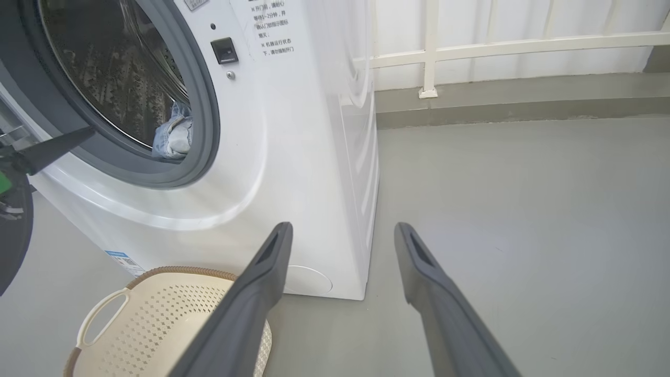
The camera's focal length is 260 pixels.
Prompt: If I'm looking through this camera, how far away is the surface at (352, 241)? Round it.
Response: ~36 cm

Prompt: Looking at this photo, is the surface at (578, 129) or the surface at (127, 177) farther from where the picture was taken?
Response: the surface at (578, 129)

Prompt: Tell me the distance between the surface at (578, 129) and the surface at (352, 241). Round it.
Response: ~93 cm

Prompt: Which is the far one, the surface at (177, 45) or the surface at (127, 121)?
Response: the surface at (127, 121)

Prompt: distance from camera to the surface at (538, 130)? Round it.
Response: ~84 cm

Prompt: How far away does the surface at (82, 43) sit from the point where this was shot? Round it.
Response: ~42 cm

